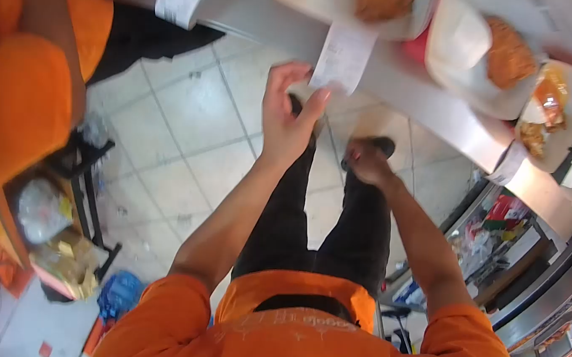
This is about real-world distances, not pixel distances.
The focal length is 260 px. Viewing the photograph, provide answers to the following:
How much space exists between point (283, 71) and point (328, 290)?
1.402ft

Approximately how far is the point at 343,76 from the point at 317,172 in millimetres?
1050

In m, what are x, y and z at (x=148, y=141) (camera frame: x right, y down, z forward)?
(-0.769, -0.198, 1.295)

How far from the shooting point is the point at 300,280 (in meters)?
0.51

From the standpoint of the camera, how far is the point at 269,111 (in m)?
0.32

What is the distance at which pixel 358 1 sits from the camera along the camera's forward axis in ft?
0.72

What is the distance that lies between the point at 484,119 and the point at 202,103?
114.8 cm

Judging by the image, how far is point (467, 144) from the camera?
1.051 feet

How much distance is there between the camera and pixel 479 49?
199 mm

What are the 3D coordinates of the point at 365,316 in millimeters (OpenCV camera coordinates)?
(171, 306, 493)

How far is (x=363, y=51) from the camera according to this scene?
267 millimetres

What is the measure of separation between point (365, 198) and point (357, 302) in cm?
30.1

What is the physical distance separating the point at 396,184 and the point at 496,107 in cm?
25.1

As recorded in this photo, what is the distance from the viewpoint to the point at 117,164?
4.621 feet

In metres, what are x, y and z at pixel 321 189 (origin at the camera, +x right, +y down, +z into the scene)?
(0.192, 0.057, 1.383)

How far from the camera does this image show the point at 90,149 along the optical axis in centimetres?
123.3

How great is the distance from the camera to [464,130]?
1.014ft
